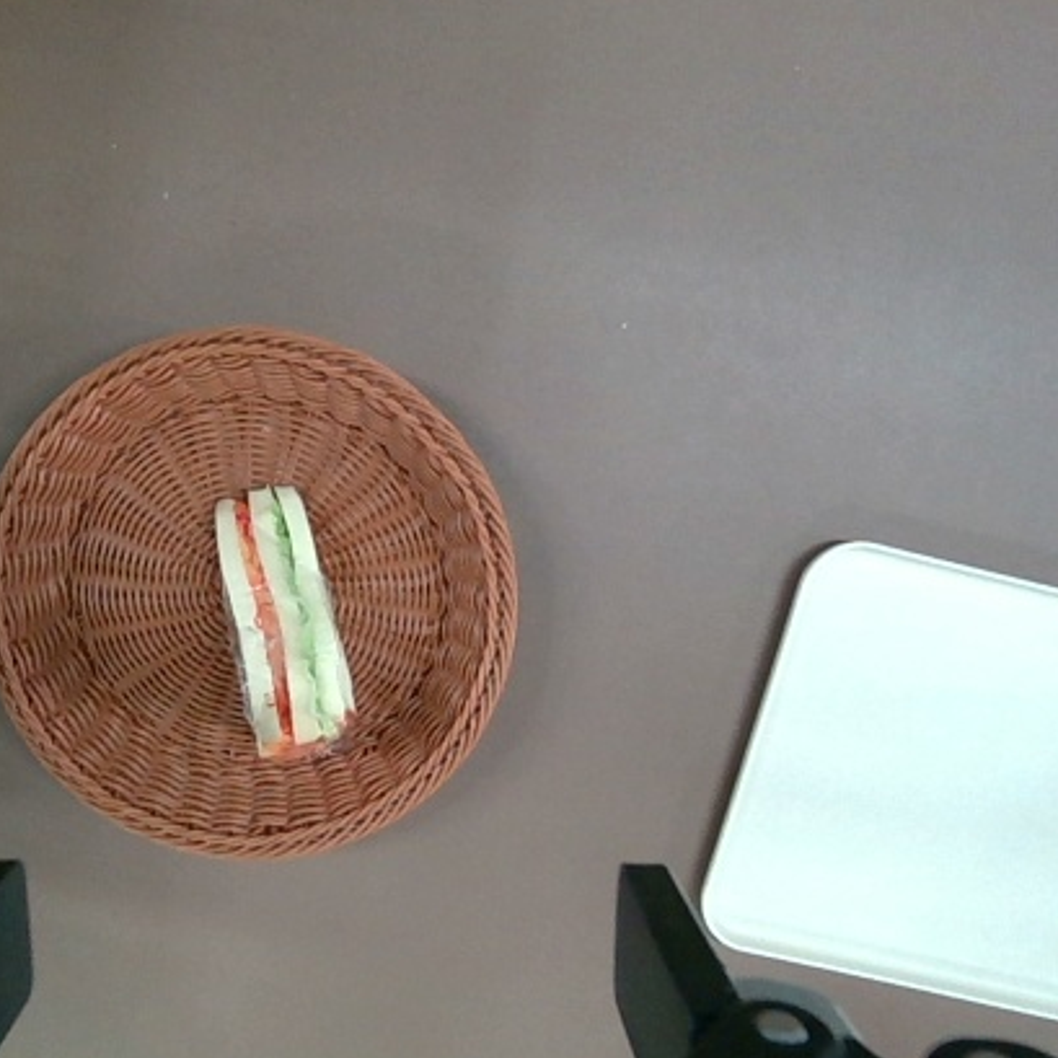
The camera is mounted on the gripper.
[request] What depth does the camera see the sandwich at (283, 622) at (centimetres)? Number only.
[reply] 50.8
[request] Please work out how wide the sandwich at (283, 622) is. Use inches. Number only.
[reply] 2.0
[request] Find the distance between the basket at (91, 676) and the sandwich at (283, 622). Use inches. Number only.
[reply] 6.1
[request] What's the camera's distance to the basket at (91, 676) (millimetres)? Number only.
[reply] 592
